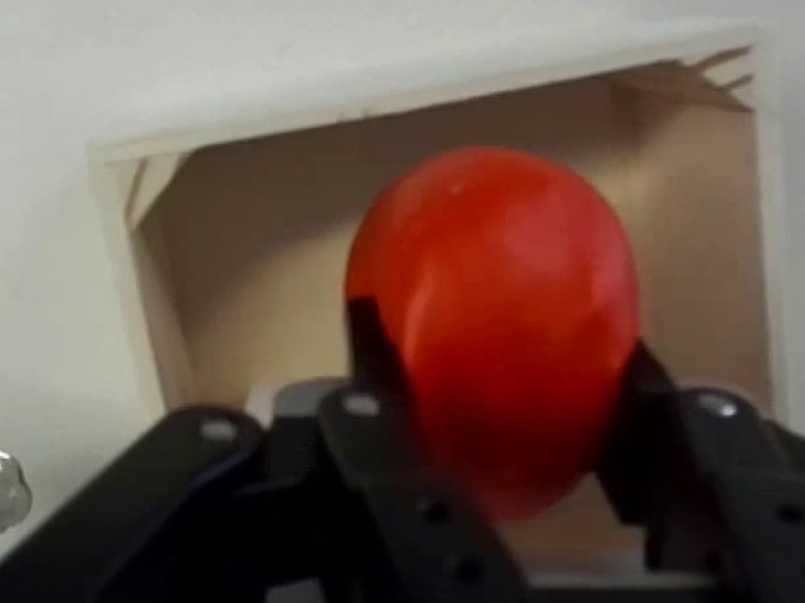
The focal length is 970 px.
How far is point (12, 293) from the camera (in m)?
0.248
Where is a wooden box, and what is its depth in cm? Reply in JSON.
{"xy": [232, 198], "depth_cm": 24.4}
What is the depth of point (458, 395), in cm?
13.8
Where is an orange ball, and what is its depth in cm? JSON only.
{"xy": [490, 260], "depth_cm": 14.0}
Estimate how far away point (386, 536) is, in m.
0.093
